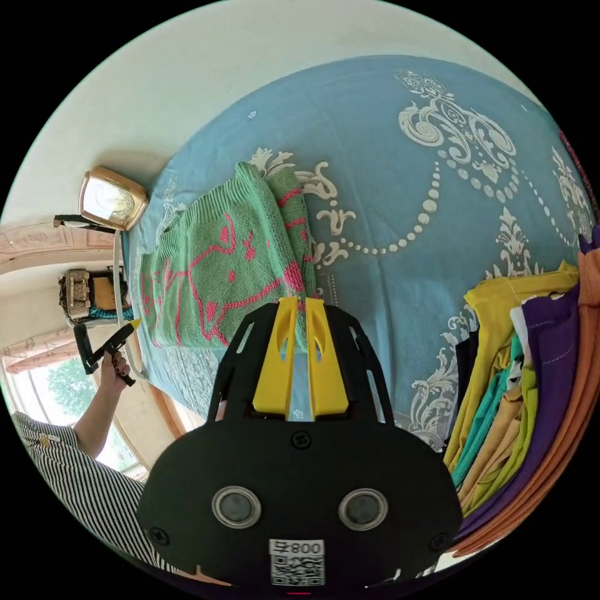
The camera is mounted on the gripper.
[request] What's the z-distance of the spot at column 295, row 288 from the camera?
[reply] It's about 0.268 meters away.
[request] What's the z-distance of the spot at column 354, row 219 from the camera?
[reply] It's about 0.271 meters away.
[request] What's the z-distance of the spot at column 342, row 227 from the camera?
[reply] It's about 0.282 meters away.
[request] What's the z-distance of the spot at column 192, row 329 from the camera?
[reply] It's about 0.362 meters away.
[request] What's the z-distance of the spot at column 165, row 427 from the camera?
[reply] It's about 2.720 meters away.
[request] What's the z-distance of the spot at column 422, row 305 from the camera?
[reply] It's about 0.240 meters away.
